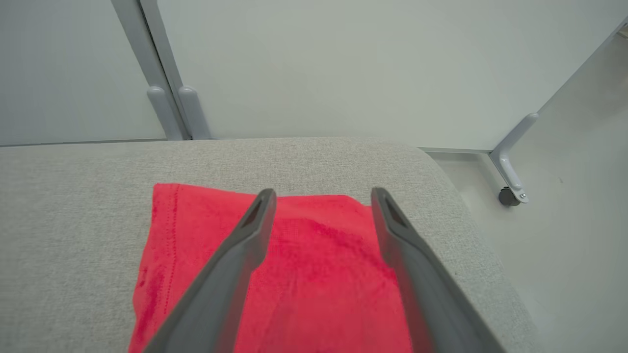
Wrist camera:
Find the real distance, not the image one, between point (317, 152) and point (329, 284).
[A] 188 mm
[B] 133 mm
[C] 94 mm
[A]
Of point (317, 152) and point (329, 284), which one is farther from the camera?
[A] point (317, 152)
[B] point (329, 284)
[A]
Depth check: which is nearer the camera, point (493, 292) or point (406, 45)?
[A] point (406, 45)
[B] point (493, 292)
[B]
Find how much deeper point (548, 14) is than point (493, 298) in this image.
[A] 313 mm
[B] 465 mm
[A]
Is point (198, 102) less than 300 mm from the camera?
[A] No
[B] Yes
[A]
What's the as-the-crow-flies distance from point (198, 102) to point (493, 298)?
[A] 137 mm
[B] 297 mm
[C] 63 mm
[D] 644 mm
[D]
